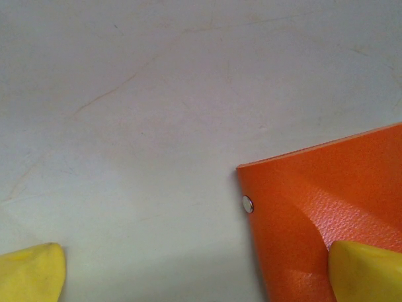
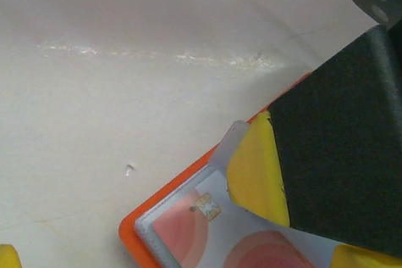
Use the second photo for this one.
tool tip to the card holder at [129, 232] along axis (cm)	5.8
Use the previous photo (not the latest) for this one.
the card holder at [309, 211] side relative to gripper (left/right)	right
